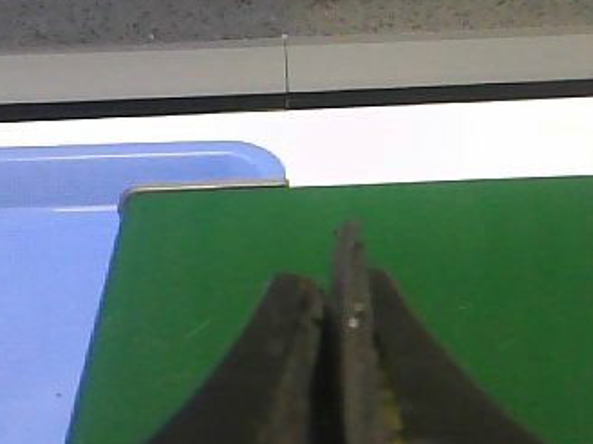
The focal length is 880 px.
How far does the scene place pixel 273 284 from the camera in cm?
11.4

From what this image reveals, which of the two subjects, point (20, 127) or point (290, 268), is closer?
point (290, 268)

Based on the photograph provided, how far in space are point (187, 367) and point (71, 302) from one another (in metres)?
0.142

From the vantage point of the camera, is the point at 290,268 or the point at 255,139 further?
the point at 255,139

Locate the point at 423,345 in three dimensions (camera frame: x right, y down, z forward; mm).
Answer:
(13, 13, 95)

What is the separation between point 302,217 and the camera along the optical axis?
0.406 metres

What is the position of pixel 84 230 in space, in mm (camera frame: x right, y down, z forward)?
(-119, 4, 508)

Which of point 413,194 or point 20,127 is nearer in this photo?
point 413,194

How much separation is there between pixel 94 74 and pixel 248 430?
53.5 cm

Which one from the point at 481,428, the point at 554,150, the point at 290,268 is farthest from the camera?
the point at 554,150

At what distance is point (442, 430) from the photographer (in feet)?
0.259

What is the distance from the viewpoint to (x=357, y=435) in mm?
85

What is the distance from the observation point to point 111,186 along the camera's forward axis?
20.34 inches

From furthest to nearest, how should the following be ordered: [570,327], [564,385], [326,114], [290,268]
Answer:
[326,114]
[290,268]
[570,327]
[564,385]

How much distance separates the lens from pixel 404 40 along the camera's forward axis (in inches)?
22.43

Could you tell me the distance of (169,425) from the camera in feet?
0.271

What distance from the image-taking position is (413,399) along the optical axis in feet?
0.275

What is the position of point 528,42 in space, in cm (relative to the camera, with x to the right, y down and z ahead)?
(15.3, -11.8, 57.1)

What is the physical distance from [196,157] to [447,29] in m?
0.186

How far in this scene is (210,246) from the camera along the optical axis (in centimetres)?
39.3

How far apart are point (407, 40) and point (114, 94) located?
201mm

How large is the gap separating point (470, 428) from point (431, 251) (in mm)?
306

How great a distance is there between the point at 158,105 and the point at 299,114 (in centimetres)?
9.7
